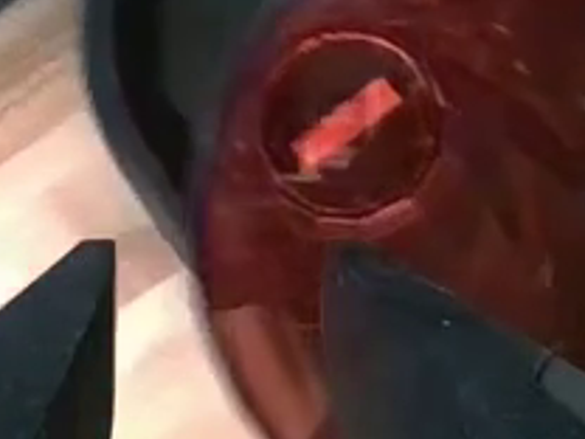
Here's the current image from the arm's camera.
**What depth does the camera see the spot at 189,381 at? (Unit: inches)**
About 11.3 in

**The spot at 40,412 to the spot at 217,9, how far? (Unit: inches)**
About 8.4 in

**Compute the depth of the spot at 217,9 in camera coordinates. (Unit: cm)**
About 26.5 cm

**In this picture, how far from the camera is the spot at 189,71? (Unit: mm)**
About 267 mm

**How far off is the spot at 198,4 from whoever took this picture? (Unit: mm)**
About 263 mm

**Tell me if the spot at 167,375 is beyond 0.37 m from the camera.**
No

